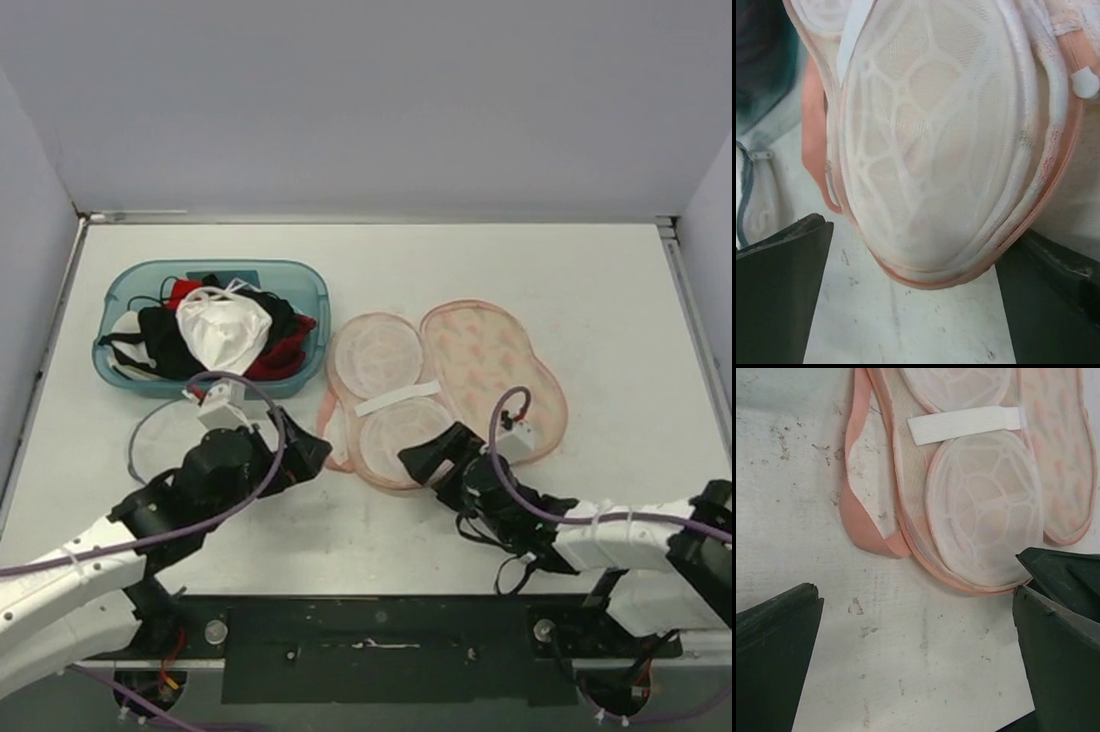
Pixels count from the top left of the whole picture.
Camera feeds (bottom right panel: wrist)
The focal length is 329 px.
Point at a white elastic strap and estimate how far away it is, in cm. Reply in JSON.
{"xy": [963, 425], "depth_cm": 30.9}
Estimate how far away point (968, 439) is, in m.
0.314
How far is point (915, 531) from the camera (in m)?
0.274
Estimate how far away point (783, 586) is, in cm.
20.9
